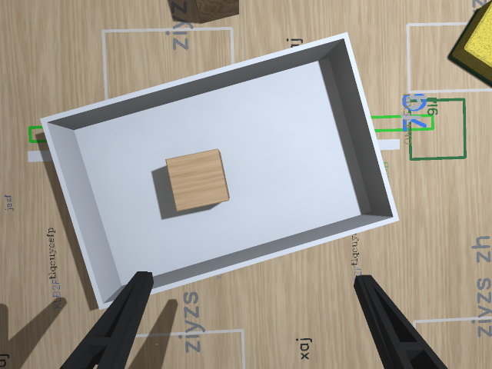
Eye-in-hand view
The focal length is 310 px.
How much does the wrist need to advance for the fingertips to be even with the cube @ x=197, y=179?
approximately 178 millimeters
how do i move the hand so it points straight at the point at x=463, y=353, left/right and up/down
right 256 millimeters and down 269 millimeters
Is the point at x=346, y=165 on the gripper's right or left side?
right
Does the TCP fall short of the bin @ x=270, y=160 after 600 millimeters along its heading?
no
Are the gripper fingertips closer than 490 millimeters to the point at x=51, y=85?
yes
